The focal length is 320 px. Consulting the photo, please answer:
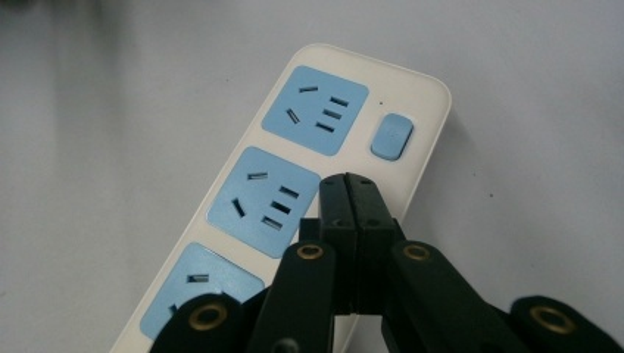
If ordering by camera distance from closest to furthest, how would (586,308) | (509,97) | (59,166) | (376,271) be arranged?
1. (376,271)
2. (586,308)
3. (509,97)
4. (59,166)

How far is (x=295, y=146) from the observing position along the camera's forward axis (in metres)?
0.124

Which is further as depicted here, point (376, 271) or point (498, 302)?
point (498, 302)

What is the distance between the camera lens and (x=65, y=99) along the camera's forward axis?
19.2cm

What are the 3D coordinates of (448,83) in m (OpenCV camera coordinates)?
(0.068, -0.046, 0.158)

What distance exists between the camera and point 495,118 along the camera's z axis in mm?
148

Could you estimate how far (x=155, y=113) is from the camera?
17.8cm

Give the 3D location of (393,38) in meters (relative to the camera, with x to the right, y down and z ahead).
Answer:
(0.044, -0.074, 0.172)

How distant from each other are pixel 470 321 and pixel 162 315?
99 mm

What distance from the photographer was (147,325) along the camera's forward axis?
0.108 meters

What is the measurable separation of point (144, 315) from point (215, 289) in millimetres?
26

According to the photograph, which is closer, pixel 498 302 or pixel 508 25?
pixel 498 302

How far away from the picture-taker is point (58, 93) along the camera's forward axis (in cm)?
19.5

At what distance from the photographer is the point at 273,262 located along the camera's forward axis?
109mm

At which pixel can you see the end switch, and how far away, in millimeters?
(392, 136), 118 millimeters

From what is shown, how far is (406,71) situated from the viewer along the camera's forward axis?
0.426 feet

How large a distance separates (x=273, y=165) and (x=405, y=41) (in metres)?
0.105

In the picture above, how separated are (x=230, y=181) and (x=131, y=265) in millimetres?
71
